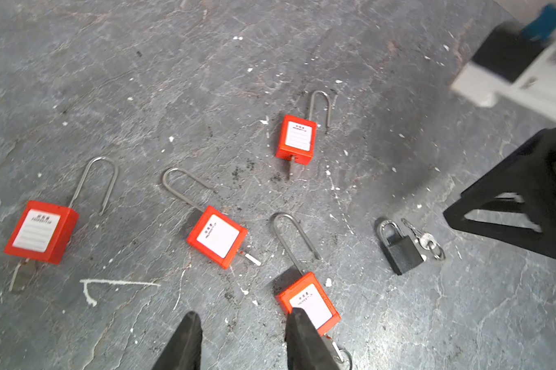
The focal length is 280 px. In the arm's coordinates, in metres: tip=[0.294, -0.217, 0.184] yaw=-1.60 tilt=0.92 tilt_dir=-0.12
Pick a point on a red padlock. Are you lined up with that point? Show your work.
Red padlock: pixel (298, 135)
Spot straight below the gripper: (218, 321)
Error right in the image ≈ 0.082 m
Error up in the image ≈ 0.174 m
Image right, in the arm's axes = (cos(yaw), sin(yaw)) = (cos(-1.60), sin(-1.60)) = (-0.029, -1.000)
Image up, in the arm's axes = (-sin(yaw), cos(yaw)) = (1.000, -0.029)
Move = error right × image right + error up × image up = 0.082 × (-0.029, -1.000) + 0.174 × (1.000, -0.029) = (0.172, -0.087) m
New position = tip + move = (0.294, -0.217) + (0.172, -0.087) = (0.466, -0.304) m
Distance to move = √(0.172² + (-0.087)²) = 0.193 m
Lined up (within 0.02 m)? 0.193 ≥ 0.02, so no
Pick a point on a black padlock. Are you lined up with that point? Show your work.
Black padlock: pixel (404, 255)
Spot straight below the gripper: (218, 321)
Error right in the image ≈ 0.188 m
Error up in the image ≈ 0.056 m
Image right, in the arm's axes = (cos(yaw), sin(yaw)) = (cos(-1.60), sin(-1.60)) = (-0.029, -1.000)
Image up, in the arm's axes = (-sin(yaw), cos(yaw)) = (1.000, -0.029)
Move = error right × image right + error up × image up = 0.188 × (-0.029, -1.000) + 0.056 × (1.000, -0.029) = (0.051, -0.190) m
New position = tip + move = (0.294, -0.217) + (0.051, -0.190) = (0.345, -0.407) m
Distance to move = √(0.051² + (-0.190)²) = 0.197 m
Lined up (within 0.02 m)? 0.197 ≥ 0.02, so no
